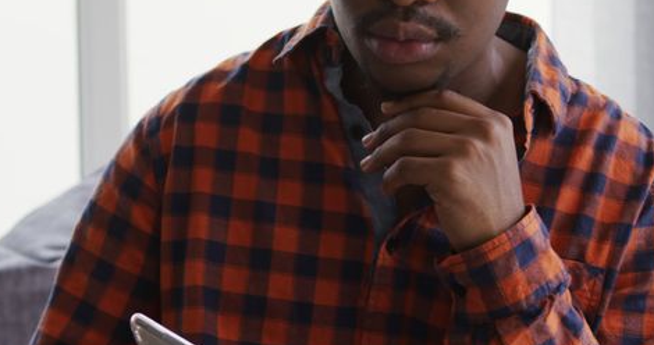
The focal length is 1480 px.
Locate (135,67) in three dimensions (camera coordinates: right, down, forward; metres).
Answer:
(-0.34, -0.19, 2.64)

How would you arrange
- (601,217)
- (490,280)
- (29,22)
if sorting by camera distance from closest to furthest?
(490,280)
(601,217)
(29,22)

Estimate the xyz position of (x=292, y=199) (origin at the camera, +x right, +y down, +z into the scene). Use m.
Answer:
(-0.03, 0.02, 1.25)

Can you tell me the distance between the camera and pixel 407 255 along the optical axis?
1.18 m

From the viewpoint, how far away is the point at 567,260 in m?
1.18

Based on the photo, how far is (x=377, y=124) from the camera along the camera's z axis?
4.11ft

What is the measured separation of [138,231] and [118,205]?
0.09 ft

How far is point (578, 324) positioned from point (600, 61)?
1.47 metres

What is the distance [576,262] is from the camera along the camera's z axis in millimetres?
1180

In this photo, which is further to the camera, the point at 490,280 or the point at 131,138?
the point at 131,138

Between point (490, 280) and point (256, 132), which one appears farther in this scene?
point (256, 132)

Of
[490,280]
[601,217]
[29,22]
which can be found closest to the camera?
[490,280]

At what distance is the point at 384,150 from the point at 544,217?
0.69 ft

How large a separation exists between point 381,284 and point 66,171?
62.3 inches

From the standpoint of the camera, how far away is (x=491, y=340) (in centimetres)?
104

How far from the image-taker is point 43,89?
2637 mm

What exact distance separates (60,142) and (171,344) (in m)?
1.81

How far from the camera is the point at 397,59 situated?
1.10m

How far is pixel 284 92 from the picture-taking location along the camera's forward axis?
1.28 metres

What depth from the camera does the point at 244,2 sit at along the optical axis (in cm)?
262

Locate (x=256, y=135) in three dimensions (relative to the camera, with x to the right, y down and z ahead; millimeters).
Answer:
(-60, -32, 1266)

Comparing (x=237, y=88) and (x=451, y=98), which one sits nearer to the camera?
(x=451, y=98)

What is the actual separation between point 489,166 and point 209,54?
5.42 ft
